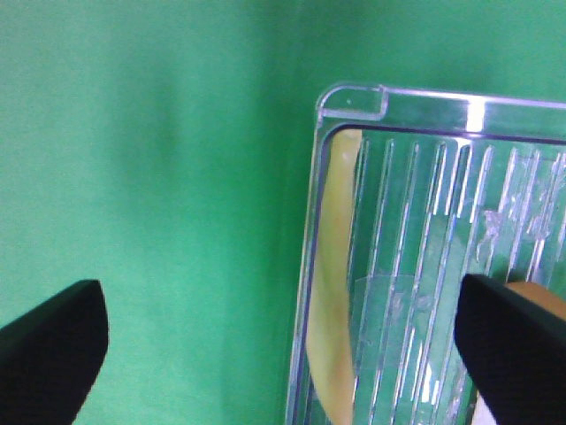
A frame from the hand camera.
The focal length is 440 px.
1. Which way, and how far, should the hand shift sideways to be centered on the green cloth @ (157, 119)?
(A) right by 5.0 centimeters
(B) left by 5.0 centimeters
B
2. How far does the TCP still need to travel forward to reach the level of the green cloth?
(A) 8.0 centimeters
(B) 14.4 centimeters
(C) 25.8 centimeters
A
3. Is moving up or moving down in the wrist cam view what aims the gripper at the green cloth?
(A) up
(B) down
A
